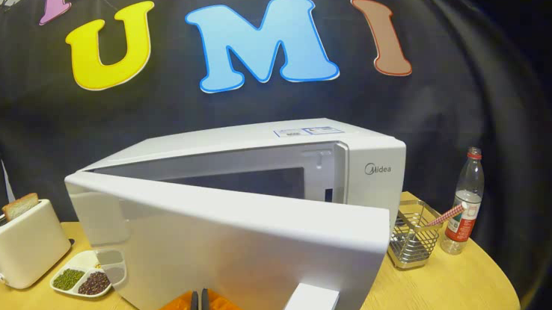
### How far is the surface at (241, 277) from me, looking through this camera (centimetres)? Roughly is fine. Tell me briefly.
Approximately 12 cm.

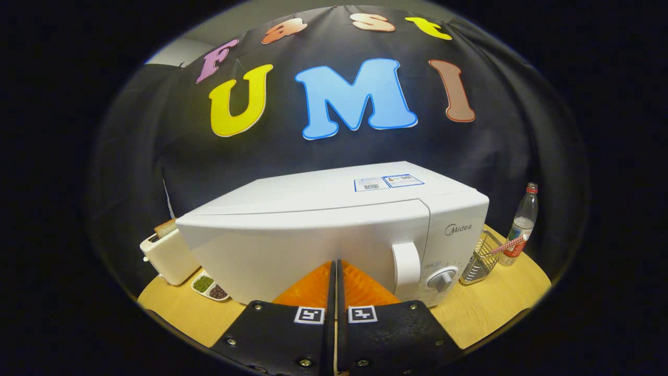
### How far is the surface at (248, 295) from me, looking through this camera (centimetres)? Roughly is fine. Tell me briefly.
Approximately 20 cm.

